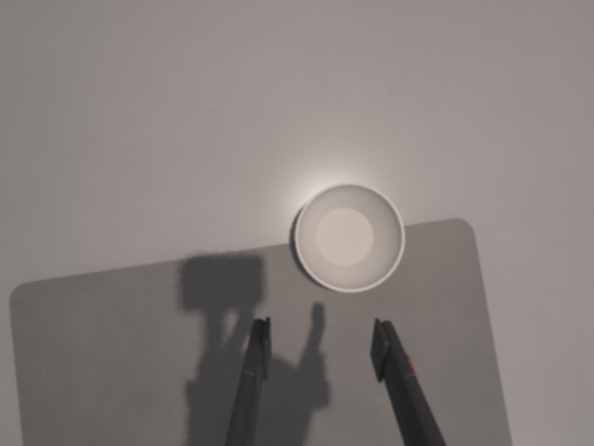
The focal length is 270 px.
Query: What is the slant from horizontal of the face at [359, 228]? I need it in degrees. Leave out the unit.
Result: 0
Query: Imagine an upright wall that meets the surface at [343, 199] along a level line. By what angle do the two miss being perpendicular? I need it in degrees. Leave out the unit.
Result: 49
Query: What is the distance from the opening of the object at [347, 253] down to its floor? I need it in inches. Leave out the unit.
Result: 0.9
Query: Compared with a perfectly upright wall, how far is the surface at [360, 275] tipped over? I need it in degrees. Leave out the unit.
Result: 37
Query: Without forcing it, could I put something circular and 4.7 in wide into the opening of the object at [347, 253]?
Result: No.
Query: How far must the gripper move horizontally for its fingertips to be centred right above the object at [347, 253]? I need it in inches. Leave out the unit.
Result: 2.2
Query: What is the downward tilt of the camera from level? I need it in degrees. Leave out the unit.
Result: 87
